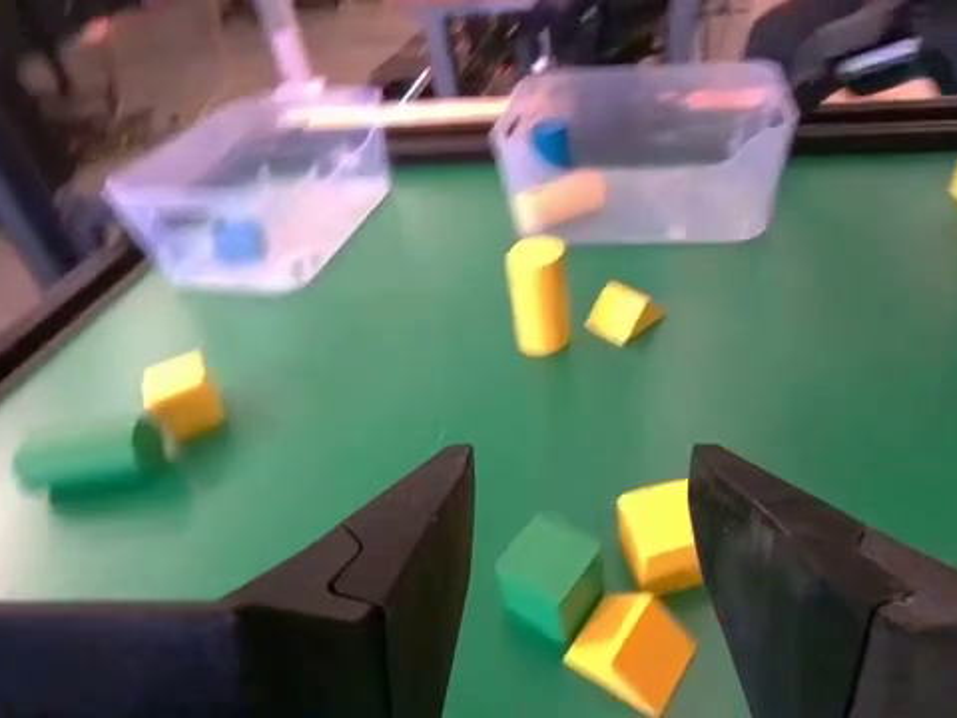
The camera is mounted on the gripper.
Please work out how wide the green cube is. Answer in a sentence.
The true width of the green cube is 3.9 cm.
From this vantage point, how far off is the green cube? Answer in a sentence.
The depth at the green cube is 23.6 cm.
